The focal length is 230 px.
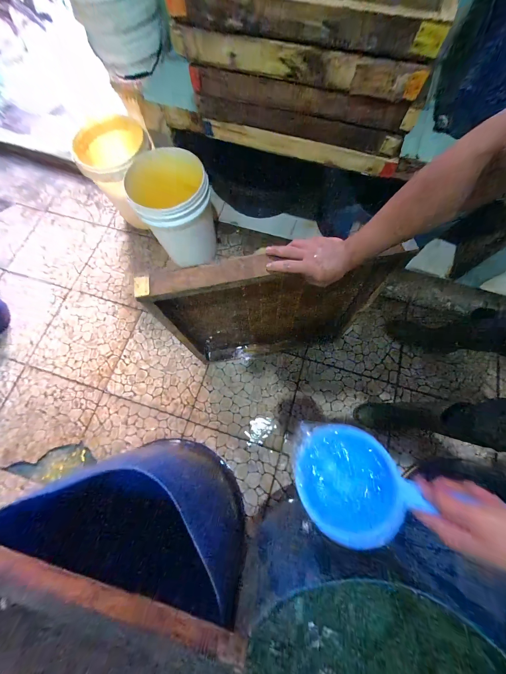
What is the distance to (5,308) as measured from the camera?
1170 millimetres

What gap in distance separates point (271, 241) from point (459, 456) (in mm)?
1168

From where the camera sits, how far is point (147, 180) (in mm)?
927

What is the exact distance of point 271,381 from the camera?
0.98 metres

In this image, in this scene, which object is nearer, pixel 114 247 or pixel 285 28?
pixel 285 28

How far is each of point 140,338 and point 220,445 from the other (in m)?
0.58

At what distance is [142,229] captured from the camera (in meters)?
1.21

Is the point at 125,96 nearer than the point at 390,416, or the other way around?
the point at 390,416

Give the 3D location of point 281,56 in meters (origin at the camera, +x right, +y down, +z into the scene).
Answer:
(0.065, -0.636, 0.528)

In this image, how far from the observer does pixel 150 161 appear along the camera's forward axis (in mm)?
870

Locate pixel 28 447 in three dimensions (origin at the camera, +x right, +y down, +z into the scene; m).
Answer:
(-0.916, 0.453, 0.952)

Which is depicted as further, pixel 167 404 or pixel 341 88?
pixel 167 404

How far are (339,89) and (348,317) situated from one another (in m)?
0.72

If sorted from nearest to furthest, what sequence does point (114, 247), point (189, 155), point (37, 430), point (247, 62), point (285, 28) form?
point (285, 28)
point (247, 62)
point (189, 155)
point (37, 430)
point (114, 247)

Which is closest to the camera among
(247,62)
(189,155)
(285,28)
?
(285,28)

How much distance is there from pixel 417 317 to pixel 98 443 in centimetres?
144.7

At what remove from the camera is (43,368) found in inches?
41.13

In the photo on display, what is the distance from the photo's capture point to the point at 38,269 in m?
1.23

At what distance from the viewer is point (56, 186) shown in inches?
54.36

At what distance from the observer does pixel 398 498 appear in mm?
307

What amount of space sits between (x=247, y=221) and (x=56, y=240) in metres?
1.05

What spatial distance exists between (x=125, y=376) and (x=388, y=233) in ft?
3.46

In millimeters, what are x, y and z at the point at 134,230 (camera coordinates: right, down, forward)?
(-633, -567, 1241)
